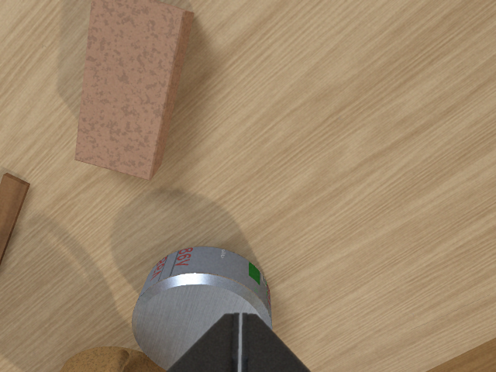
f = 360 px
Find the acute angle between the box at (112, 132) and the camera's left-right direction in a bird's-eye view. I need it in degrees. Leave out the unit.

73

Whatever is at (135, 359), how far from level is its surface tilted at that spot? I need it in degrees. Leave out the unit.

89

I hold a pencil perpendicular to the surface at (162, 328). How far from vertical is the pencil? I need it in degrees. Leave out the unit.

0

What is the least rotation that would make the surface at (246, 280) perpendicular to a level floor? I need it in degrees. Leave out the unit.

0

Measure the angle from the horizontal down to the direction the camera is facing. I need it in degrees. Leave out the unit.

66

